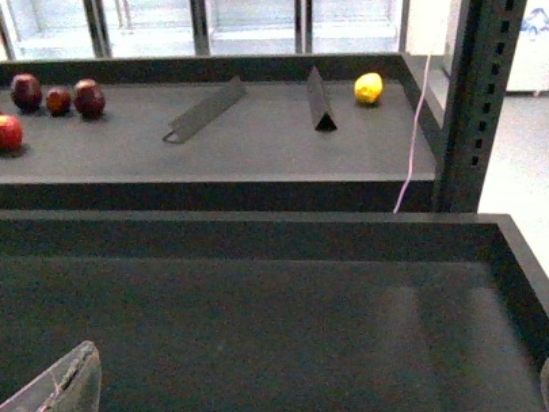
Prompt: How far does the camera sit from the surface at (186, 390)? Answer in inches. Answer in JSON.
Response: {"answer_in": 23.1}

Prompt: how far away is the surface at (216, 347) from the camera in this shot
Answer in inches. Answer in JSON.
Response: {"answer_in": 25.4}

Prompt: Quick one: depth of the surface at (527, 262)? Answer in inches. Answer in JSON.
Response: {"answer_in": 26.8}

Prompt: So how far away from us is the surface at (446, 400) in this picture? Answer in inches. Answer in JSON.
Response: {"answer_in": 22.3}

